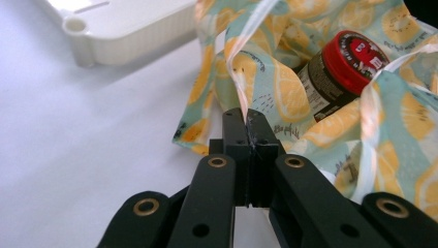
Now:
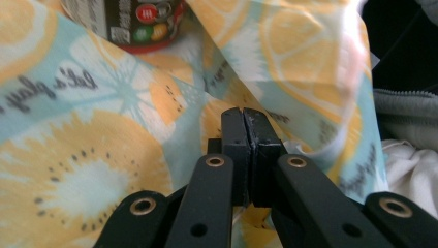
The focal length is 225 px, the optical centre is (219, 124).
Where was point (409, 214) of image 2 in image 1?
on the gripper
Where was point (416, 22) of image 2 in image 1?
out of view
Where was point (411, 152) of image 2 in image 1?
out of view
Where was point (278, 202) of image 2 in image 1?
on the gripper
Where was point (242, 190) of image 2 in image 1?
on the gripper
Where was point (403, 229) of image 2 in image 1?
on the gripper
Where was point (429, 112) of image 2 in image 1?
out of view
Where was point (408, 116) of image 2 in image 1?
out of view
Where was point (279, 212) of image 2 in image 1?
on the gripper
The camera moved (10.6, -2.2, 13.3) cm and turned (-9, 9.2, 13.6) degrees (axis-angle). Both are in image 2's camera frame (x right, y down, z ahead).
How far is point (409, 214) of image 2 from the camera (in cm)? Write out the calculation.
In image 1: it moves with the camera, so can't triangulate
Depth ≈ 5.3 cm
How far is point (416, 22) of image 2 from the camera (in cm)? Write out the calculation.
In image 1: out of view, so can't triangulate
Depth ≈ 28.4 cm
